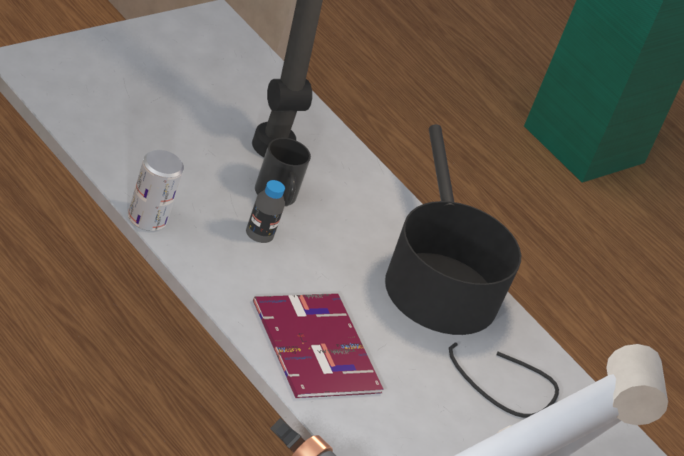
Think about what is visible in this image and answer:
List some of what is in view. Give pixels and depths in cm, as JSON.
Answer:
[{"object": "can", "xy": [155, 190], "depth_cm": 378.7}, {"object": "pot", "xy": [451, 260], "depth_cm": 399.9}]

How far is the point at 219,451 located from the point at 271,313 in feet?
2.64

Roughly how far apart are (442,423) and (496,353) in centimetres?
20.7

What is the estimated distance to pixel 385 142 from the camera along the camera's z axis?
17.691ft

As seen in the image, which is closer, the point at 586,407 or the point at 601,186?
the point at 586,407

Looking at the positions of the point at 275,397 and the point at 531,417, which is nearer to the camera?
the point at 531,417

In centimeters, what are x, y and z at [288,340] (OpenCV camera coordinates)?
(-8.3, 17.6, 372.6)

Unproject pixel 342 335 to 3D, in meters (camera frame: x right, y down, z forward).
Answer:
(0.001, 0.169, 3.771)

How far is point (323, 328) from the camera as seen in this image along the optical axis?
377.1 cm

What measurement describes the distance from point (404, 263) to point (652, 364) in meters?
0.57

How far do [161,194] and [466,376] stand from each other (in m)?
0.56

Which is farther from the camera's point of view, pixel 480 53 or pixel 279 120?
pixel 480 53

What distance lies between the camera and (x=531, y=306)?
509.6cm

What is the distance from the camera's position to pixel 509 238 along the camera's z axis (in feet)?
12.85

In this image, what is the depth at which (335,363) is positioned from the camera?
12.194 ft

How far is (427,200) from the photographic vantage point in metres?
5.27

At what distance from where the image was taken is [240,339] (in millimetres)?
3711

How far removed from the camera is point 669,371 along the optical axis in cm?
505.9
